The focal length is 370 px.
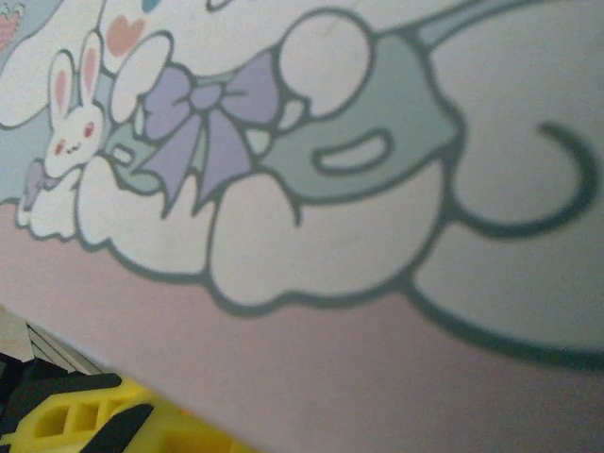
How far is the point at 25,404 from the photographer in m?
0.139

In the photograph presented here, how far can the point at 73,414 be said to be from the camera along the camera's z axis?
136 millimetres

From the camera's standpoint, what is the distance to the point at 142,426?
0.193 ft

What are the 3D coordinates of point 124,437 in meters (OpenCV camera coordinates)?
(-0.028, 0.033, 0.056)

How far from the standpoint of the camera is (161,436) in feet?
0.182

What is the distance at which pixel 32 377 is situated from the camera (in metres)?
0.170

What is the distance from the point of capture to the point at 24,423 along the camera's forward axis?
133mm

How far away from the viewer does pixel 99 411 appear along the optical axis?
0.453 ft

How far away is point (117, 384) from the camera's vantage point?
14.6 cm

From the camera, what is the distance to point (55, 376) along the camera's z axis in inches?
6.94
